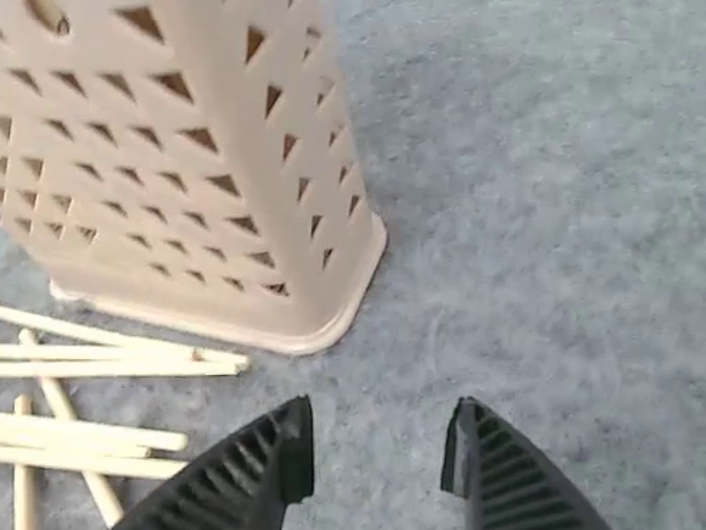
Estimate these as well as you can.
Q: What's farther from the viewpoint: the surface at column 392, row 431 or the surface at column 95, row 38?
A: the surface at column 392, row 431
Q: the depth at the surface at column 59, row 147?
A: about 189 millimetres
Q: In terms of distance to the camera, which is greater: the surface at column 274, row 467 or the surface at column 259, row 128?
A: the surface at column 259, row 128
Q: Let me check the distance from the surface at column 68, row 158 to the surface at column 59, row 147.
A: about 4 millimetres
